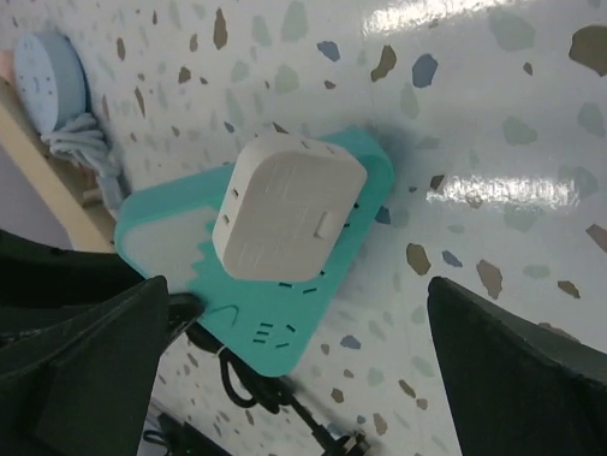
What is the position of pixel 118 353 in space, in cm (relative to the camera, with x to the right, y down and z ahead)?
(-4.3, 2.9, 10.8)

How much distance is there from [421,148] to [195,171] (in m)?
0.21

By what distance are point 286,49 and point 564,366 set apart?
23.4cm

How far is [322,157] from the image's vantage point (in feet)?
0.61

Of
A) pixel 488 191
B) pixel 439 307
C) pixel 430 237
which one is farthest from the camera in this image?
pixel 430 237

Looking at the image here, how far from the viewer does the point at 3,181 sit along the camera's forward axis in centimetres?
67.6

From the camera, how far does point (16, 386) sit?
0.231 feet

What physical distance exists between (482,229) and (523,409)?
15.0cm

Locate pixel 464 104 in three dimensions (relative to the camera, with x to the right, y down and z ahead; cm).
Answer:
(7.1, -5.5, 20.9)

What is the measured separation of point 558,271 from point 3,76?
0.58 metres

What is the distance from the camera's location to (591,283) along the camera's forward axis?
198mm

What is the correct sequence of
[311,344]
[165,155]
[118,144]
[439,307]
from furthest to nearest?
[118,144] > [165,155] > [311,344] > [439,307]

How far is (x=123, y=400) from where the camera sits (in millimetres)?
111

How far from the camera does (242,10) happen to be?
11.06 inches

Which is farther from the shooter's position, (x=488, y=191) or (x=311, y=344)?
(x=311, y=344)

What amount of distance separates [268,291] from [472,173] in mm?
114

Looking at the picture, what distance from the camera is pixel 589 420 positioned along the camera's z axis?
6.6cm

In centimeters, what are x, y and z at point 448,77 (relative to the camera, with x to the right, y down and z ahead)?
(6.4, -6.6, 20.9)

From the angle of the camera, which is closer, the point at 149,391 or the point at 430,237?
the point at 149,391

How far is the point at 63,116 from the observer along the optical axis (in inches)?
18.02

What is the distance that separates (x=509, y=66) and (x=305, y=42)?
0.365 feet

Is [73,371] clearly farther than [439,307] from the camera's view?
No

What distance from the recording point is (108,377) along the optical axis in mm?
103
